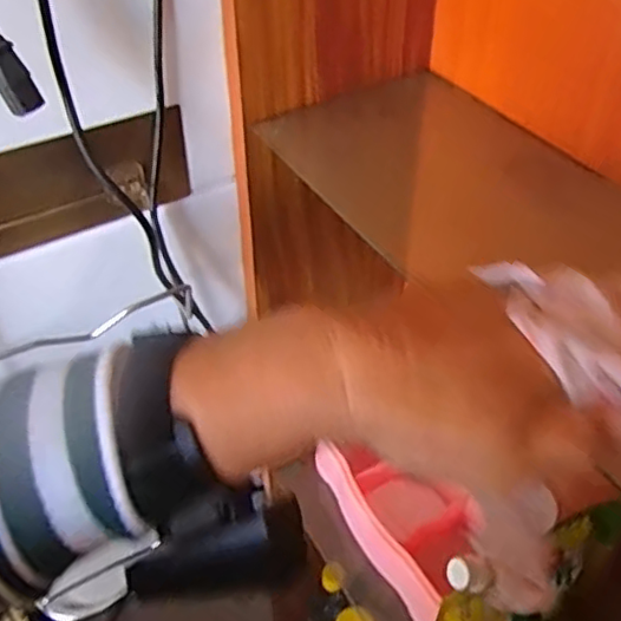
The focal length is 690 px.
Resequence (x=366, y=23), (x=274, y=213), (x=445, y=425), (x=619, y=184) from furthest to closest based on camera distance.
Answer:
(x=274, y=213) > (x=366, y=23) > (x=619, y=184) > (x=445, y=425)

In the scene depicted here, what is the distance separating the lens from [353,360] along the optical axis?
0.859 feet

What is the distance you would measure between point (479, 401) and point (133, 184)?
0.302 meters

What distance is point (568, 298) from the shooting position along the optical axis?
0.952 ft

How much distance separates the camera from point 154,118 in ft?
1.447

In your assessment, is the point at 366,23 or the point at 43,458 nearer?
the point at 43,458

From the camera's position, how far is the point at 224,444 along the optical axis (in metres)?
0.261

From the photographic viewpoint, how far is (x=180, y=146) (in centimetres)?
47.1

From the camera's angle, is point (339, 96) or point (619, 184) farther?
point (339, 96)

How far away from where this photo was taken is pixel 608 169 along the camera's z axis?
1.374 ft

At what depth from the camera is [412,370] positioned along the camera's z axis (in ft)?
0.863

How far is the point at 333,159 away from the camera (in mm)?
500

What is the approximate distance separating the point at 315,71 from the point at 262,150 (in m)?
0.069

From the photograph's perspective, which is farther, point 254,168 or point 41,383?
point 254,168

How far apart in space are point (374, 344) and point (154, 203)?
27.1 cm

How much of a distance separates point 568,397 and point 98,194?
0.327 metres

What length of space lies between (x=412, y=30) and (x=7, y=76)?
29.7 centimetres

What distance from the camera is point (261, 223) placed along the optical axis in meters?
0.529

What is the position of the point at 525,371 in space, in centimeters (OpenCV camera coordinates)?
(8.2, 2.2, 26.8)

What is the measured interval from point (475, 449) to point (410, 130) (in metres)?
0.326

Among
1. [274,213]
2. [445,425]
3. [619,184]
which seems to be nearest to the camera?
[445,425]

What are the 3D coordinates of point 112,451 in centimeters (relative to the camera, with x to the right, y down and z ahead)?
(-7.2, 5.0, 26.2)

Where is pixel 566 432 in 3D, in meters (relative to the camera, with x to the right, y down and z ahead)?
(0.094, 0.043, 0.263)
